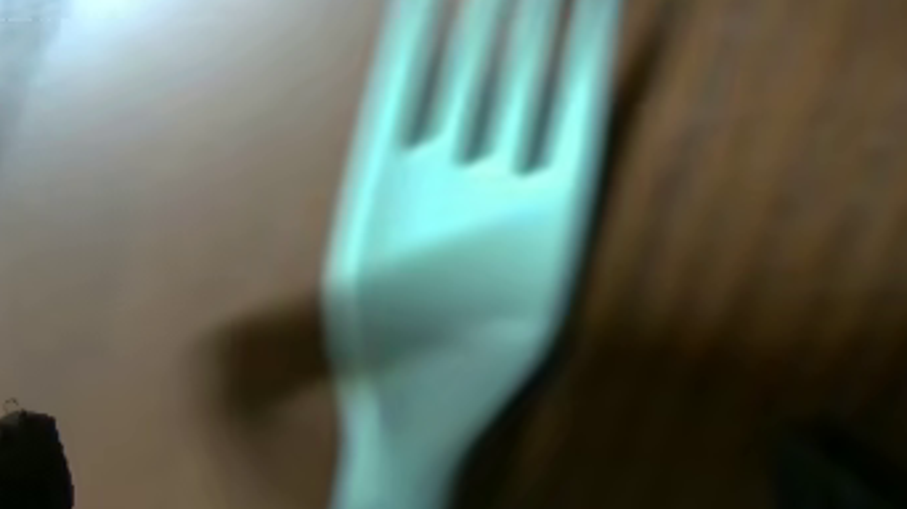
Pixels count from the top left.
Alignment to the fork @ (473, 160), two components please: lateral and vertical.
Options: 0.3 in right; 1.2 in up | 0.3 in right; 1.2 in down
0.3 in right; 1.2 in up
